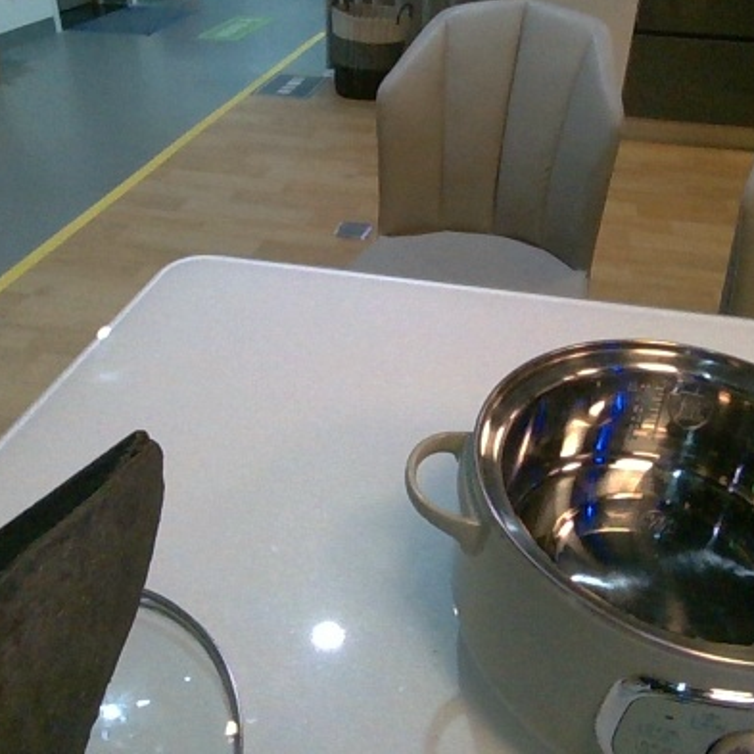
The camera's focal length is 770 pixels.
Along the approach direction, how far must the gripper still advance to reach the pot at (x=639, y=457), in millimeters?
Estimated 317 mm.
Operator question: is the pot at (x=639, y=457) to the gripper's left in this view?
No.
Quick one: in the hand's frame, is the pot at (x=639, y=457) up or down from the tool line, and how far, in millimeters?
It's 275 mm down.
